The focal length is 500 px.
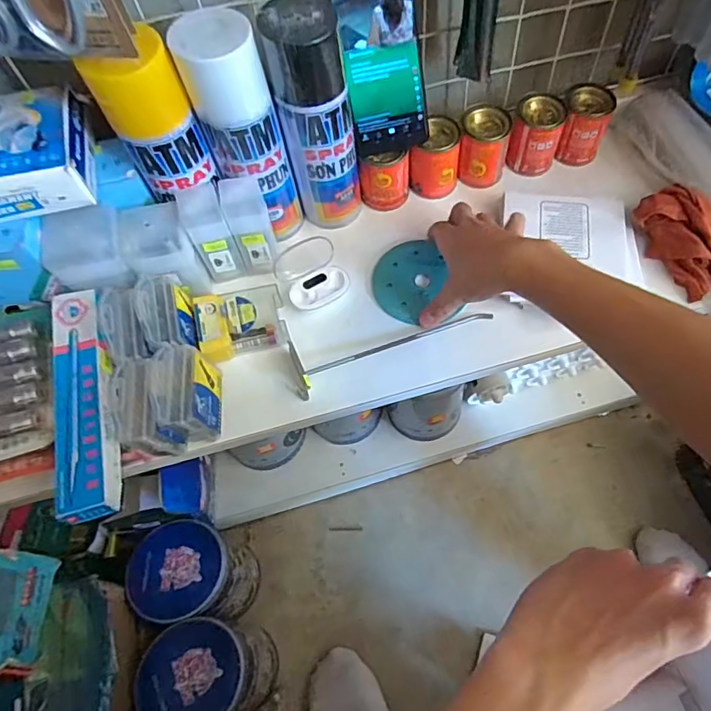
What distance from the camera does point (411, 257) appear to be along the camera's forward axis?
1.762 feet

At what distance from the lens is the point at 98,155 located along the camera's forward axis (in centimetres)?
48.2

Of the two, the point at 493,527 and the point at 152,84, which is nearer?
the point at 152,84

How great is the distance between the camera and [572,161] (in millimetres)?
574

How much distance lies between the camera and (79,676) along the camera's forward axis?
485mm

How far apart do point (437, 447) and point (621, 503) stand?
0.988 ft

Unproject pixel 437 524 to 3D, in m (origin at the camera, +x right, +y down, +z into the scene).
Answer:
(0.130, 0.263, 0.751)

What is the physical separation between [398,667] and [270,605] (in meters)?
0.205

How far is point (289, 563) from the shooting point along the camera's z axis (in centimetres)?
75.6

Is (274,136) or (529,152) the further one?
(529,152)

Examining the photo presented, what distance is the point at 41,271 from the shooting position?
1.531 feet

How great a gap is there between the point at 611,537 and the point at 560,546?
77 mm

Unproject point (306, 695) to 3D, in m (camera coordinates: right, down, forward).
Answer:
(-0.061, 0.451, 0.651)

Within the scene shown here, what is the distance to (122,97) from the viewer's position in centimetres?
40.6

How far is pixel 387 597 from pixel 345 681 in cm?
12.2

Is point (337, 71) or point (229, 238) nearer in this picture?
point (337, 71)

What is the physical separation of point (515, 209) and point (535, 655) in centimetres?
43.9

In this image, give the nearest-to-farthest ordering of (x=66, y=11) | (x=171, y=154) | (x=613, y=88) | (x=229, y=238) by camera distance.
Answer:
(x=66, y=11)
(x=171, y=154)
(x=229, y=238)
(x=613, y=88)

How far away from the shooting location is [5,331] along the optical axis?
475 mm

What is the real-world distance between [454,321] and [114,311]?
12.28 inches

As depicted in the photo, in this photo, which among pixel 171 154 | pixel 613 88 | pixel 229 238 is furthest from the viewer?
pixel 613 88

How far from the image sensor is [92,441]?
417 mm

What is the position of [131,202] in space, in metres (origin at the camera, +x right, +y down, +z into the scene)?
(-0.202, -0.139, 0.495)
